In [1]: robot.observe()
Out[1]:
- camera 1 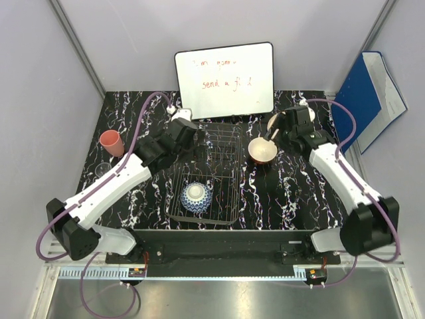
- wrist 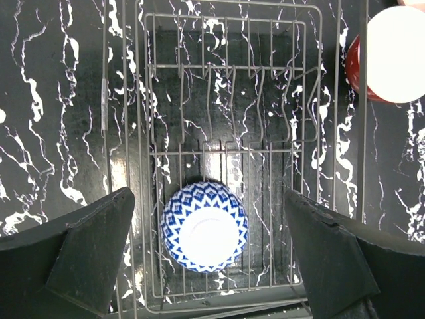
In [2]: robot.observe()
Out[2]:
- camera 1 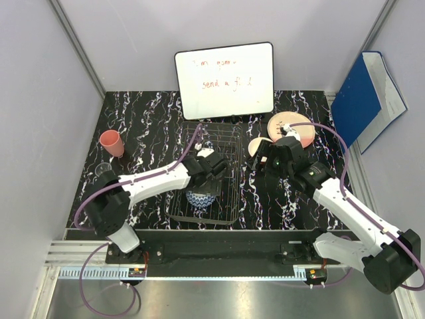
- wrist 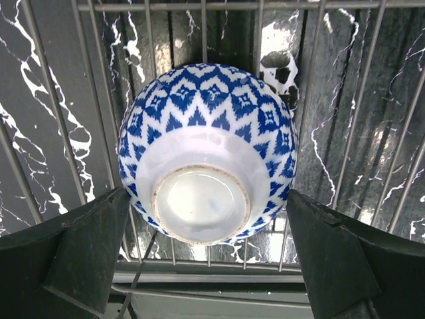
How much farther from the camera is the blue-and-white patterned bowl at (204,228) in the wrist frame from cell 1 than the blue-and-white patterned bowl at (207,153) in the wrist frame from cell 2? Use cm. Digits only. 17.0
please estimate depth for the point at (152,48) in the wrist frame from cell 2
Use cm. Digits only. 16.6
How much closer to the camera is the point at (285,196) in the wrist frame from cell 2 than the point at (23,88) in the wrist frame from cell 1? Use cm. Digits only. 17.8
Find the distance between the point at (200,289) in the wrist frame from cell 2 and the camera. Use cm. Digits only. 27.4
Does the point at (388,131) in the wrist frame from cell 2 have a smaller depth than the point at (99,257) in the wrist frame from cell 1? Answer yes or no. No
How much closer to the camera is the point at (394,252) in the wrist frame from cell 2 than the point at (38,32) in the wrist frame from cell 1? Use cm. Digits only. 25.8
